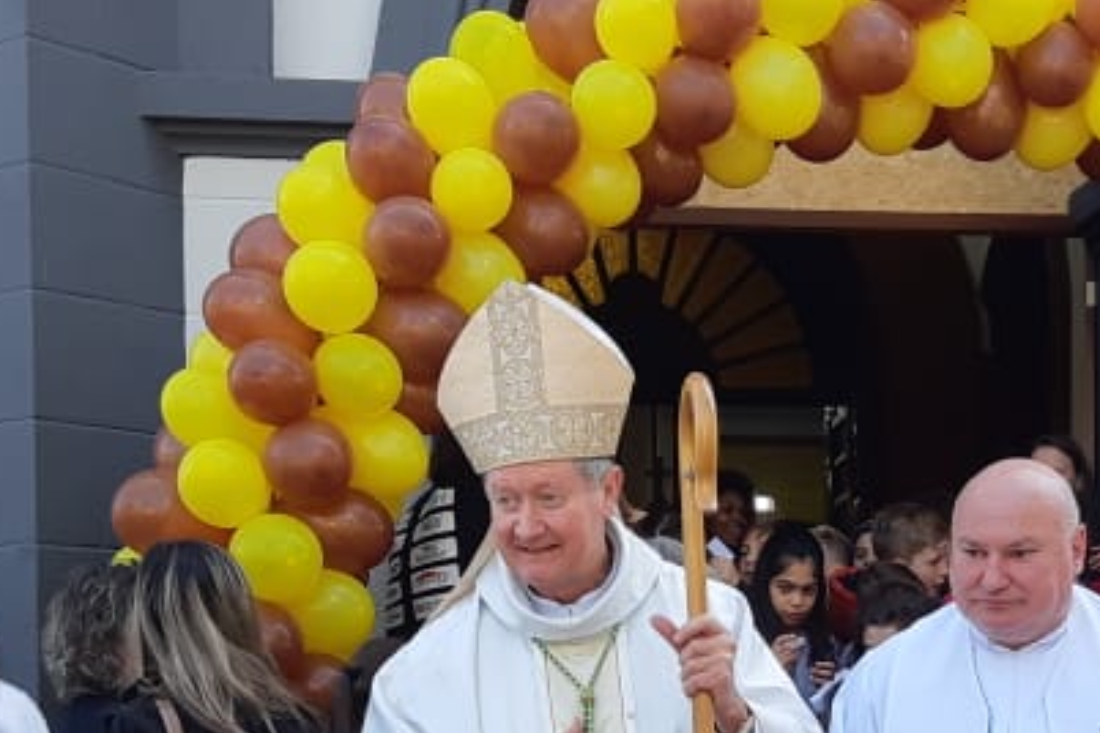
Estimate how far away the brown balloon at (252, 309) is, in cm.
624.6
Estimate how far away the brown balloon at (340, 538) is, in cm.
630.1
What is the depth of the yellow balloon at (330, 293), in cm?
616.0
